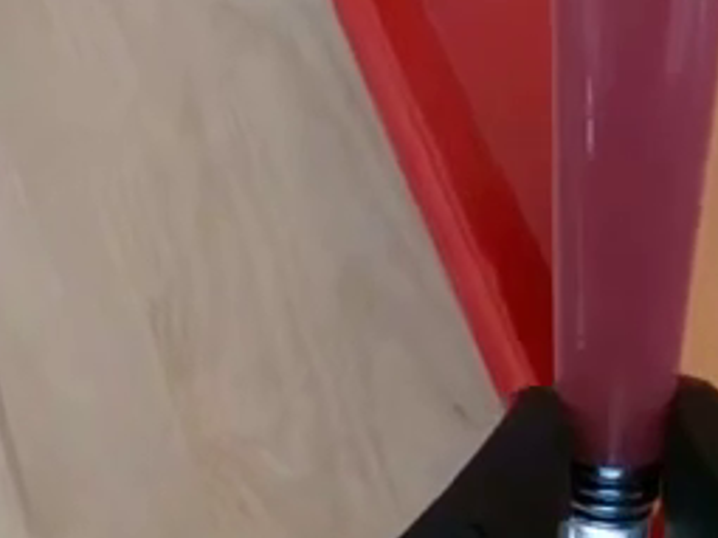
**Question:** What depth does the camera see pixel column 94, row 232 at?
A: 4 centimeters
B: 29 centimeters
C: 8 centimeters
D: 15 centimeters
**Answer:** B

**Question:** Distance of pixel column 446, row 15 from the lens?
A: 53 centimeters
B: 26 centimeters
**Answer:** B

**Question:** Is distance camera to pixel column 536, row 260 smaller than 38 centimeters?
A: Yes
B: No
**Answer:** A

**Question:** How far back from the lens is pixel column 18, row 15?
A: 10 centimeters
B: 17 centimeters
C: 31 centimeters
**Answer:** C

